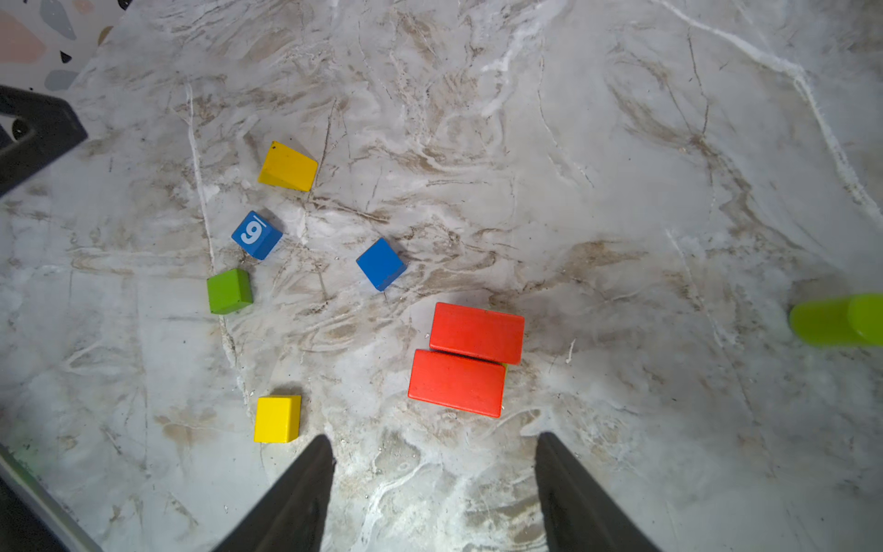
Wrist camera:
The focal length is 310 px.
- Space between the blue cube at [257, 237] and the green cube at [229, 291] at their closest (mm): 15
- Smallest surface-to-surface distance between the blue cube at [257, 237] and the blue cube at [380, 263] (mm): 85
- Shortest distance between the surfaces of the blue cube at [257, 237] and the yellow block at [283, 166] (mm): 30
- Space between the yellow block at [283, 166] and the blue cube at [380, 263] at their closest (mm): 91
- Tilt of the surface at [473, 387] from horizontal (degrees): 2
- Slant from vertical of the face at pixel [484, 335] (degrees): 88
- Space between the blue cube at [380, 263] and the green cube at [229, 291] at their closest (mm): 104
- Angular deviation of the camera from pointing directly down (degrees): 14
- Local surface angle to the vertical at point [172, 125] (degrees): 90
